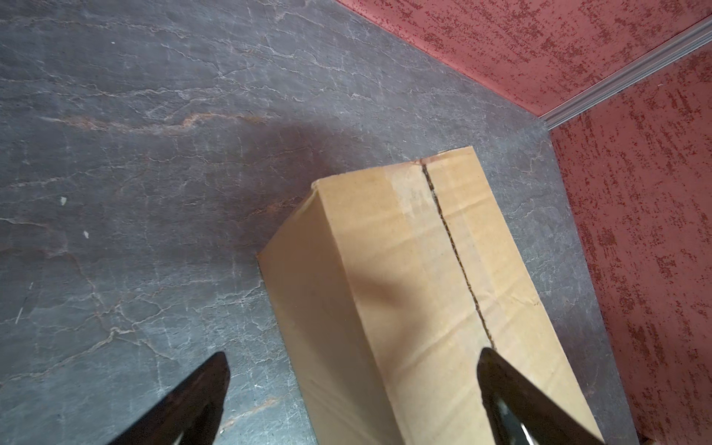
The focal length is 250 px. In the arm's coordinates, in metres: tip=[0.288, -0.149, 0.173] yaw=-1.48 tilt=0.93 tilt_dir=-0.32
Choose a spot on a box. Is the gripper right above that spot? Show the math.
Box: at (399, 282)
Spot straight below the gripper: (267, 340)
Error right in the picture ~ 0.026 m
Error up in the picture ~ 0.031 m
Picture right, in the arm's axes = (cos(yaw), sin(yaw)) = (cos(-1.48), sin(-1.48)) = (0.091, -0.996)
Picture up, in the arm's axes = (-sin(yaw), cos(yaw)) = (0.996, 0.091)
Move = error right * picture right + error up * picture up = 0.026 * (0.091, -0.996) + 0.031 * (0.996, 0.091) = (0.033, -0.023) m
Goal = tip + move = (0.288, -0.149) + (0.033, -0.023) = (0.321, -0.172) m
Distance to move = sqrt(0.033**2 + (-0.023)**2) = 0.040 m
Lined up (within 0.02 m)? 0.040 >= 0.02, so no
